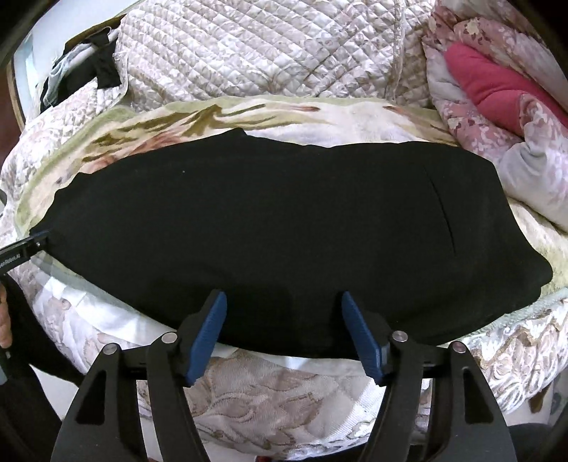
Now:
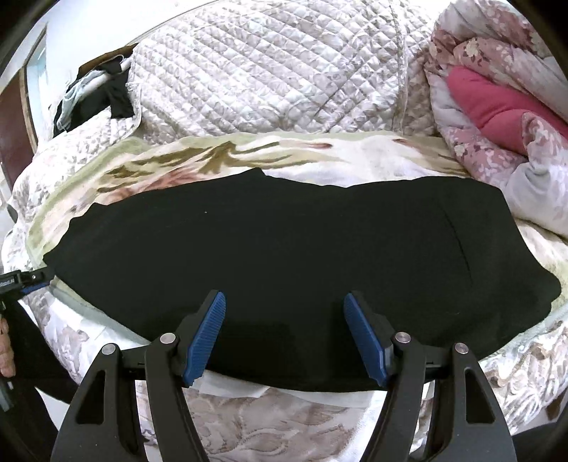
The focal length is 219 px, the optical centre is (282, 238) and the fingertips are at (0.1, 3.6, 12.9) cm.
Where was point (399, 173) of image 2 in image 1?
[386, 137]
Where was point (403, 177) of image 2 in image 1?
[389, 141]
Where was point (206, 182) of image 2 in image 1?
[187, 144]
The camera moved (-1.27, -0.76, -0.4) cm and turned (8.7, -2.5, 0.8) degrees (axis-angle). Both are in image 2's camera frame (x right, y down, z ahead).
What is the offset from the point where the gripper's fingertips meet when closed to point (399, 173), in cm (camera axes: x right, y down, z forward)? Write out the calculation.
Match in image 1: (386, 137)
Lens distortion: too large to triangulate
Depth by eye ~ 24.7 cm
Right of the camera ~ 15.3 cm
Down from the camera ~ -8.5 cm
Offset = (right, down, depth) - fingertips = (15.3, -8.5, 24.7) - (0.1, 3.6, 12.9) = (15.2, -12.1, 11.8) cm
Between the fingers? no
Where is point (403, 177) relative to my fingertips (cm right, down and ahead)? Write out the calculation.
Match in image 1: (389, 141)
Lens distortion: too large to triangulate
Depth by eye ~ 23.6 cm
Right of the camera ~ 15.1 cm
Down from the camera ~ -7.6 cm
Offset = (right, down, depth) - fingertips = (15.1, -7.6, 23.6) - (0.1, 3.6, 12.9) = (15.0, -11.2, 10.7) cm
Between the fingers? no
